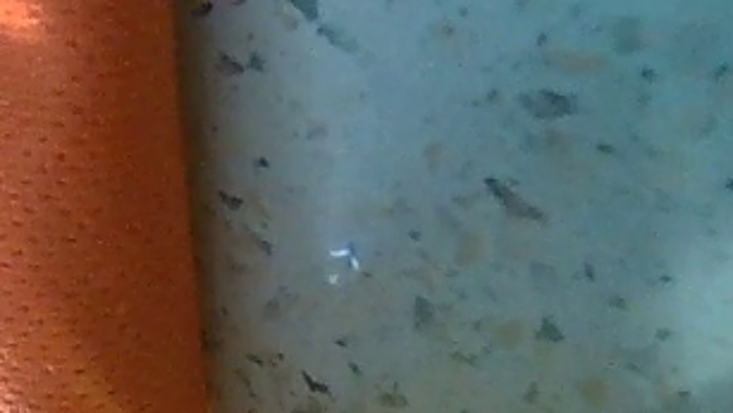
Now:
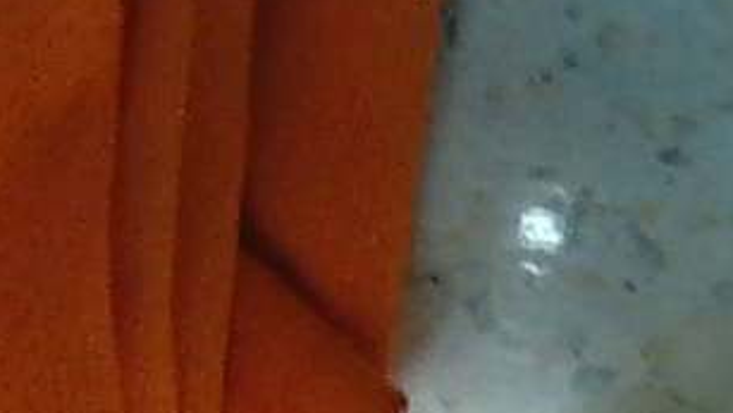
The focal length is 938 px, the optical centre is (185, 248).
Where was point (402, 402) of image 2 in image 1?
moved
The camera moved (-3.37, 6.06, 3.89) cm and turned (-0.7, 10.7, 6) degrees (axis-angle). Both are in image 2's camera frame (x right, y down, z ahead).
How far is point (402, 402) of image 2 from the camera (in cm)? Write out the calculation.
In image 1: it moved, so can't triangulate
Depth: about 8.6 cm
